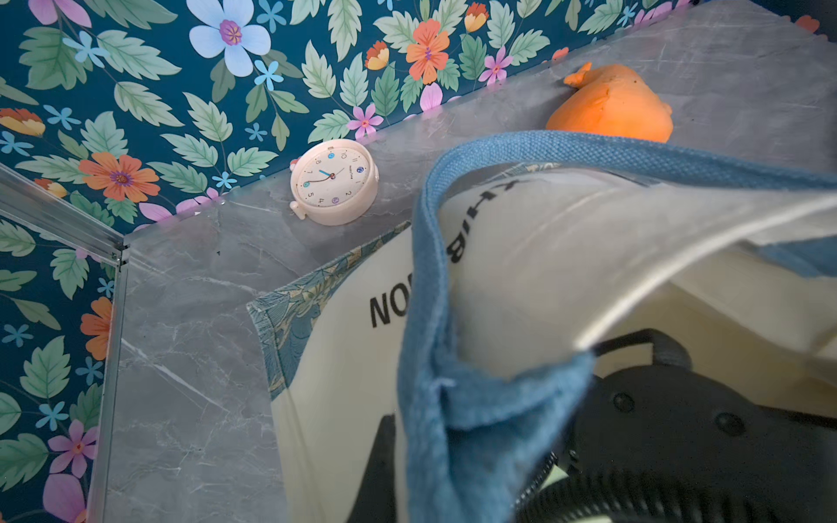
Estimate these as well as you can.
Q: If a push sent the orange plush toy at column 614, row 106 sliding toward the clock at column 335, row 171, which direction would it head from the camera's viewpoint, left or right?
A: Left.
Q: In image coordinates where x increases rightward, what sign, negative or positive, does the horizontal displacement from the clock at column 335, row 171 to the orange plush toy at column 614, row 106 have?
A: Positive.
